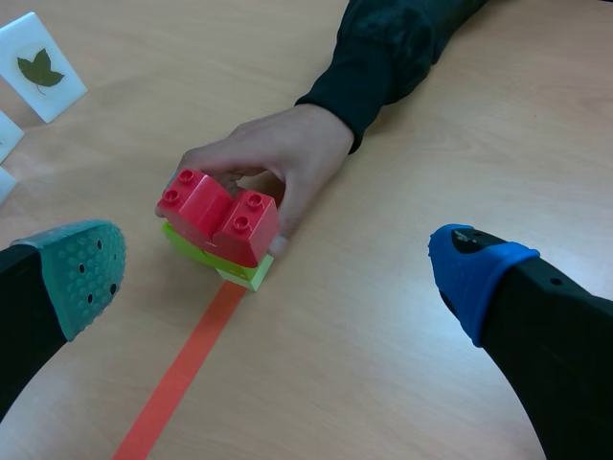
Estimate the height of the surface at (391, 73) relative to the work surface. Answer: Relative to the work surface, the height of the surface at (391, 73) is 5.9 centimetres.
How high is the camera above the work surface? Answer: The lens's height over the work surface is 28.0 centimetres.
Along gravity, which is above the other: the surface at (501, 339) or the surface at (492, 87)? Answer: Of the surface at (501, 339) and the surface at (492, 87), the surface at (501, 339) is higher.
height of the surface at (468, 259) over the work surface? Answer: The surface at (468, 259) is 19.1 centimetres above the work surface.
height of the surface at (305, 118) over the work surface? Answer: Measured up from the work surface, the surface at (305, 118) is at 6.8 centimetres.
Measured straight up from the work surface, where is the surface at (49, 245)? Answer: The surface at (49, 245) is 21.0 centimetres above the work surface.
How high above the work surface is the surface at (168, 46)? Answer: Relative to the work surface, the height of the surface at (168, 46) is 0.0 centimetres.
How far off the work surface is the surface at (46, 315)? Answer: Measured up from the work surface, the surface at (46, 315) is at 20.2 centimetres.
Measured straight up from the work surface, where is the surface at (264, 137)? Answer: Measured up from the work surface, the surface at (264, 137) is at 7.1 centimetres.
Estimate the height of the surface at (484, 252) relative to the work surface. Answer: The surface at (484, 252) is 19.7 centimetres above the work surface.
